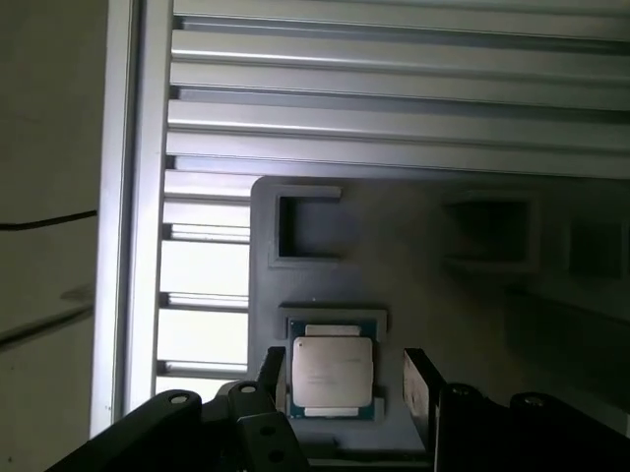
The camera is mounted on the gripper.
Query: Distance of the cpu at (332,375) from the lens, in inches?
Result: 8
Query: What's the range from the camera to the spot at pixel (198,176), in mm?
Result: 222
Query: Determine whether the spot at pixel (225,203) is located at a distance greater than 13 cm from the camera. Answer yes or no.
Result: yes
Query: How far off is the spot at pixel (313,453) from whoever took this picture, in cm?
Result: 22
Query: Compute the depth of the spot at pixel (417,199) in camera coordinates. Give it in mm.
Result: 217
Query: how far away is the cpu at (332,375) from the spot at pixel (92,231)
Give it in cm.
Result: 105
